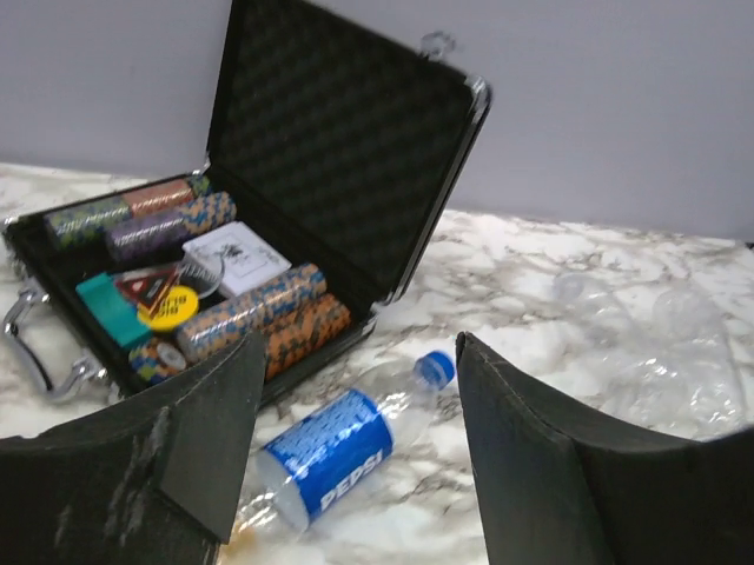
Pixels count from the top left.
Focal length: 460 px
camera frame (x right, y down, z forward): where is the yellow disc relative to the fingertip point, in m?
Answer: (-0.168, -0.004, 0.250)
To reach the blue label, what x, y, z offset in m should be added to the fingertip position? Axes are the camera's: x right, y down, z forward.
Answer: (-0.022, 0.083, 0.145)
